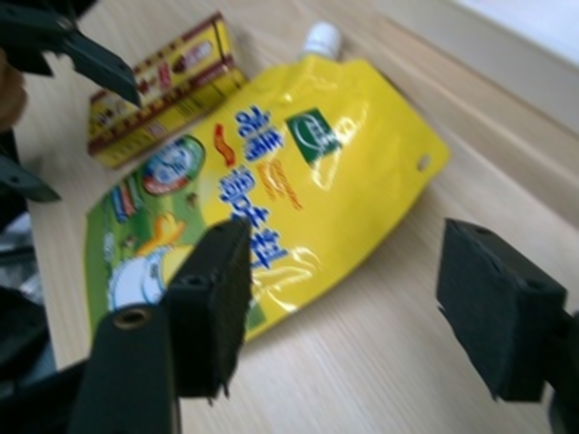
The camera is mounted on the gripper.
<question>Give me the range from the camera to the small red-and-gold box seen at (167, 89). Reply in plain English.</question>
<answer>Somewhere near 25.9cm.</answer>
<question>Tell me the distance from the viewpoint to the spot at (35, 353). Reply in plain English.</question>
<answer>Close to 40.3cm.</answer>
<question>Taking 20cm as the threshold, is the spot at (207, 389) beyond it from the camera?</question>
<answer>no</answer>
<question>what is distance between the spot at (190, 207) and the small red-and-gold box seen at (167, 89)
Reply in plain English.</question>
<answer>~9.7cm</answer>
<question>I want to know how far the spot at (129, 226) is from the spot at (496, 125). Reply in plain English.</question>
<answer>About 19.6cm.</answer>
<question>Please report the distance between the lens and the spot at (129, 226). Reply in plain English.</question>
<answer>22.6cm, roughly.</answer>
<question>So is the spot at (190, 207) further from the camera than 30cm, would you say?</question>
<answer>no</answer>
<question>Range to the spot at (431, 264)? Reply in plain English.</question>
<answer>Estimated at 16.2cm.</answer>
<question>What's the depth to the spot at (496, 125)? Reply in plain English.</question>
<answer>That's 17.2cm.</answer>
